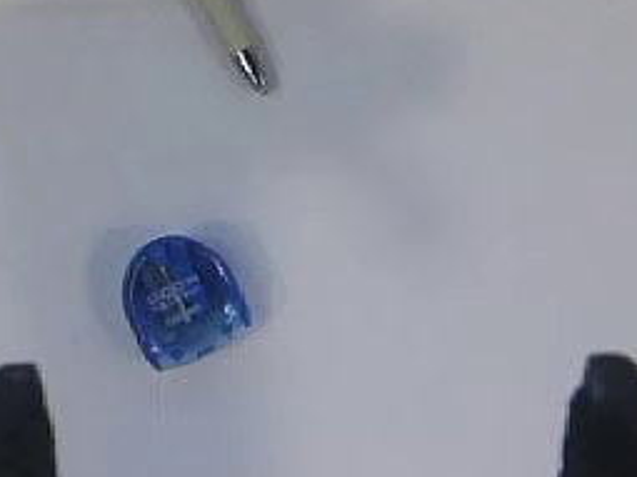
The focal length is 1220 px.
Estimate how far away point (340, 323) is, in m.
0.407
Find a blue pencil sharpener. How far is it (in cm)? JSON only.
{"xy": [188, 308], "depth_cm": 39.3}
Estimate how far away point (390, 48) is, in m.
0.422
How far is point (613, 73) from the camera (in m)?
0.416
